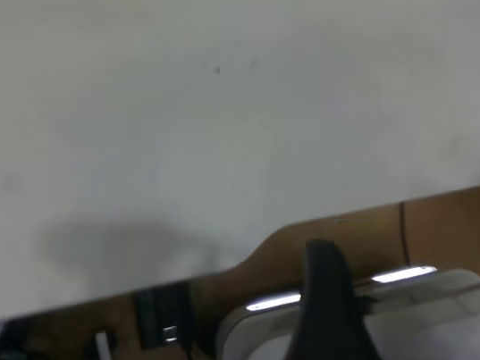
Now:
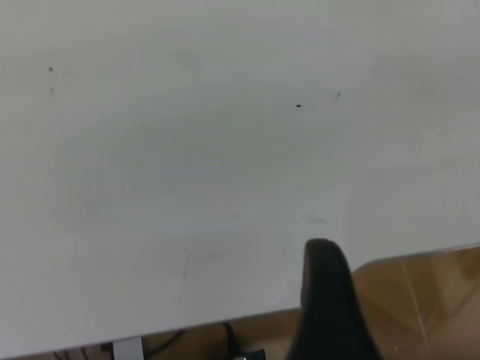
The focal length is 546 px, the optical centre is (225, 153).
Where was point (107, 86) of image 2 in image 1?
[13, 44]
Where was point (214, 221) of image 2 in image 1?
[137, 195]
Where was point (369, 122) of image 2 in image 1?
[291, 89]
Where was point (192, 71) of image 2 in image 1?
[109, 29]
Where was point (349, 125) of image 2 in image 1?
[272, 92]
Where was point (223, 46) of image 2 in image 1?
out of view
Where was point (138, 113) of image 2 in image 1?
[51, 78]
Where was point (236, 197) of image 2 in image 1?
[159, 169]
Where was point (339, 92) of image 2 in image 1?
[263, 56]
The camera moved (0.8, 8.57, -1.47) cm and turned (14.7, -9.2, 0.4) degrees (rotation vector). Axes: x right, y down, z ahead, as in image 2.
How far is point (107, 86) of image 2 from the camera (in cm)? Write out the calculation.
In image 1: (13, 44)
Lens distortion: small
Without the rotation = (13, 44) rotated by (-14.7, 9.2, -0.4) degrees = (112, 189)
Shift in y = 189 − 86 = 103 px
Pixels from centre = 189 − 153 = 36 px
Depth = (focal length × move down − pixels from centre × move ahead) ÷ shift = (546 × 8.57 − 36 × (-1.47)) ÷ 103 = (4679.22 − (-52.92)) ÷ 103 = 4732.14 ÷ 103 = 45.9 cm
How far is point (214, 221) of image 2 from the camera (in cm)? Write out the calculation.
In image 1: (137, 195)
Lens distortion: small
Without the rotation = (137, 195) rotated by (-14.7, 9.2, -0.4) degrees = (224, 341)
Shift in y = 341 − 221 = 120 px
Pixels from centre = 341 − 153 = 188 px
Depth = (focal length × move down − pixels from centre × move ahead) ÷ shift = (546 × 8.57 − 188 × (-1.47)) ÷ 120 = (4679.22 − (-276.36)) ÷ 120 = 4955.58 ÷ 120 = 41.3 cm
